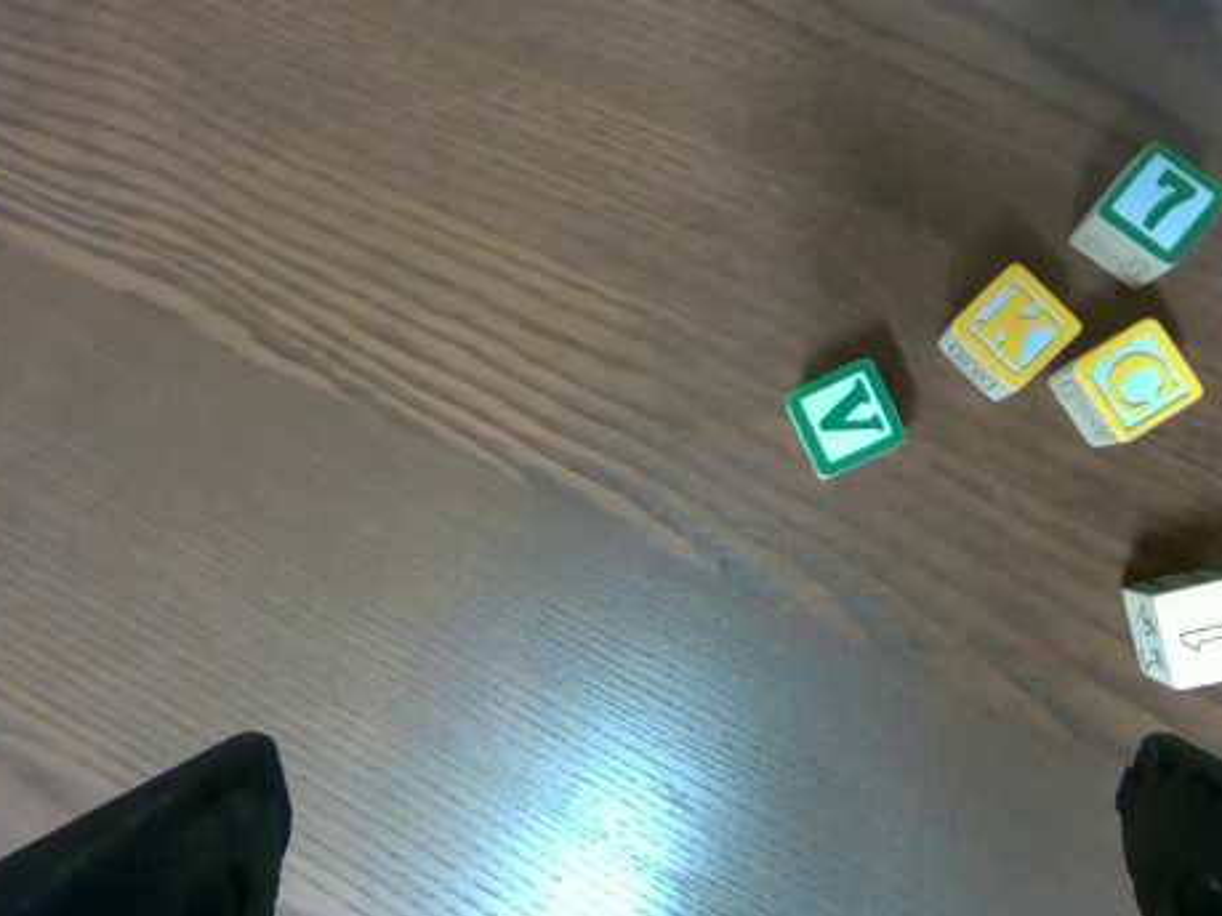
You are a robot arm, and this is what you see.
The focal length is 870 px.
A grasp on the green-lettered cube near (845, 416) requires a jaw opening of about 31 millimeters.
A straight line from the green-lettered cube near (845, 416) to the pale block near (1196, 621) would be 125 millimeters long.
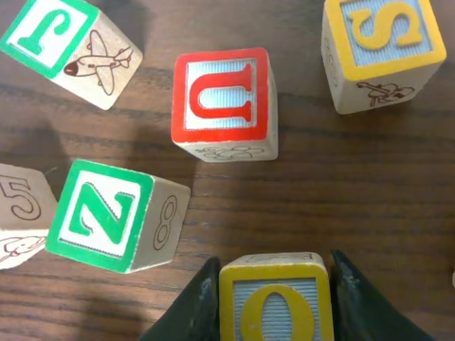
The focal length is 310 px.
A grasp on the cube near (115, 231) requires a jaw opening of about 41 millimeters.
